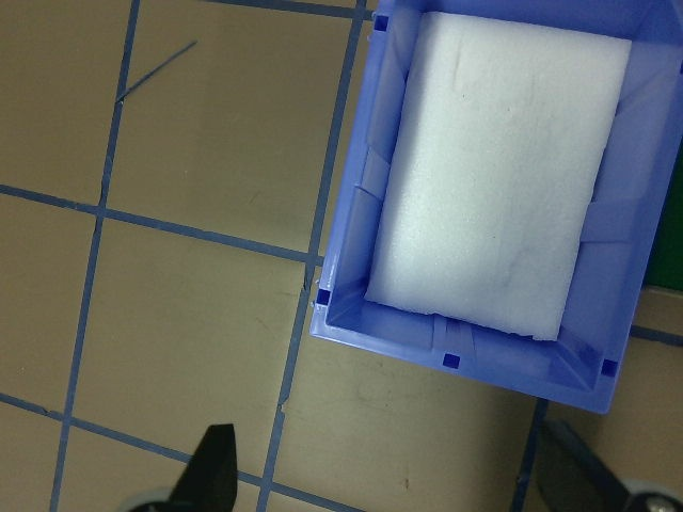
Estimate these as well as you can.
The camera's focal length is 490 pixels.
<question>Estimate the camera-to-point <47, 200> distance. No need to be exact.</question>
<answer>0.55 metres</answer>
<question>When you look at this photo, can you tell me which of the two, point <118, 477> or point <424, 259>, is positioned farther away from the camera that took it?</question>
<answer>point <118, 477></answer>
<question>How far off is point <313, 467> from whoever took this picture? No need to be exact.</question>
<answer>0.50 metres</answer>
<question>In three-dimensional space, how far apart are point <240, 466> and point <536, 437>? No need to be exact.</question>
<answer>0.30 metres</answer>
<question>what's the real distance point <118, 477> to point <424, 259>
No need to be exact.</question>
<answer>0.42 metres</answer>
